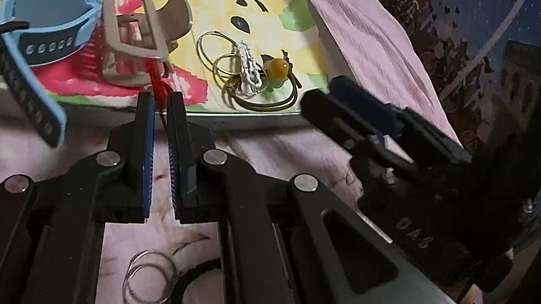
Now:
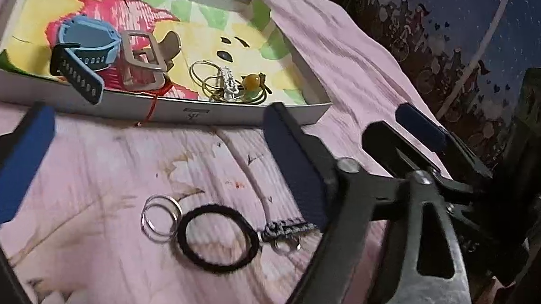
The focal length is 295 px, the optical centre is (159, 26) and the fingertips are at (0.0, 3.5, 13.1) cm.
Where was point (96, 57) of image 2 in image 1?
[58, 41]
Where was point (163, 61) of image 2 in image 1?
[162, 39]
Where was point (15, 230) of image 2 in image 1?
out of view
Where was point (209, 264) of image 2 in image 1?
out of view
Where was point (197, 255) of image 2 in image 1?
out of view
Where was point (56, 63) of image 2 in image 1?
out of view
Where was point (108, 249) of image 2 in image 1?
out of view
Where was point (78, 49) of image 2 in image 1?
[26, 32]
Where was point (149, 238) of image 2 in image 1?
out of view
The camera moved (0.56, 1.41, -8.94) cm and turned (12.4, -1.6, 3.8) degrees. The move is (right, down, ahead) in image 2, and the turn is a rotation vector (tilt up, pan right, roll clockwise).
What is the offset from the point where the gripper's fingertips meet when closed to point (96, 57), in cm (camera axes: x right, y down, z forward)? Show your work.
Same point in image 1: (58, 41)
Lens distortion: small
Corrected for the turn = (58, 41) rotated by (-12.4, 1.6, -3.8) degrees = (67, 113)
Parallax in y = 113 - 57 = 56 px
Pixels from centre = 113 - 26 = 87 px
Depth = (focal length * move down - pixels from centre * move ahead) / parallax = (295 * 1.41 - 87 * (-8.94)) / 56 = (415.95 - (-777.78)) / 56 = 1193.73 / 56 = 21.3 cm
Right of the camera = (x - centre x) * depth / focal length = (96 - 159) * 21.3 / 295 = -4.5 cm
Down from the camera = (y - centre y) * depth / focal length = (57 - 26) * 21.3 / 295 = 2.2 cm
From the fingertips = (right, down, depth) - fingertips = (-4.5, 2.2, 21.3) - (0.0, 3.5, 13.1) = (-4.5, -1.3, 8.2) cm
Between the fingers? no
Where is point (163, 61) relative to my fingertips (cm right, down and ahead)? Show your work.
Same point in image 1: (162, 39)
Lens distortion: small
Corrected for the turn = (162, 39) rotated by (-12.4, 1.6, -3.8) degrees = (174, 104)
Parallax in y = 104 - 61 = 43 px
Pixels from centre = 104 - 26 = 78 px
Depth = (focal length * move down - pixels from centre * move ahead) / parallax = (295 * 1.41 - 78 * (-8.94)) / 43 = (415.95 - (-697.32)) / 43 = 1113.27 / 43 = 25.9 cm
Right of the camera = (x - centre x) * depth / focal length = (163 - 159) * 25.9 / 295 = 0.4 cm
Down from the camera = (y - centre y) * depth / focal length = (61 - 26) * 25.9 / 295 = 3.1 cm
From the fingertips = (right, down, depth) - fingertips = (0.4, 3.1, 25.9) - (0.0, 3.5, 13.1) = (0.4, -0.4, 12.8) cm
Between the fingers? no
